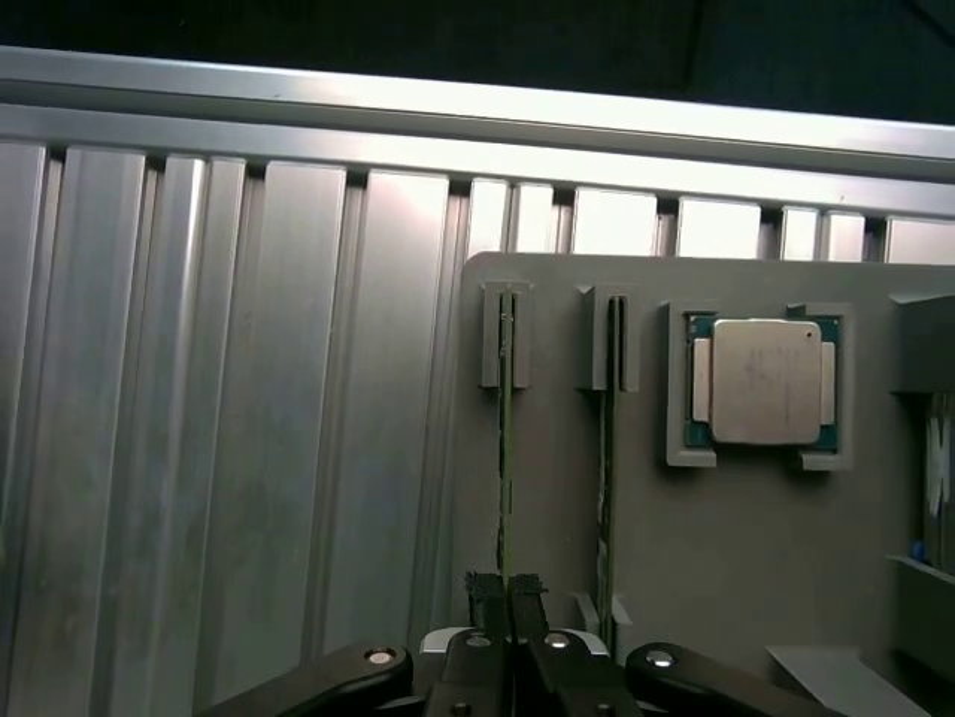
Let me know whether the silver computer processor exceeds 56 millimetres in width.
nope
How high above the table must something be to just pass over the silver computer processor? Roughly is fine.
23 millimetres
